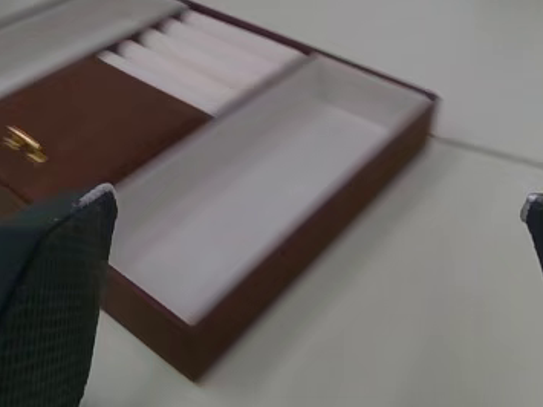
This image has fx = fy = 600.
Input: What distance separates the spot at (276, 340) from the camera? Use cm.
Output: 19.9 centimetres from the camera.
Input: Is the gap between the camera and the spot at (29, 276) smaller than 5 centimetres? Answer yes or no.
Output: no
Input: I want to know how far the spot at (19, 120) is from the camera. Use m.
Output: Maybe 0.248 metres.
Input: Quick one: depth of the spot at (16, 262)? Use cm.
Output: About 7.0 centimetres from the camera.
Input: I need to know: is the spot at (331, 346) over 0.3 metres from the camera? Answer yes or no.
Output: no
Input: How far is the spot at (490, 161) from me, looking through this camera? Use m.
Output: The spot at (490, 161) sits about 0.263 metres away.
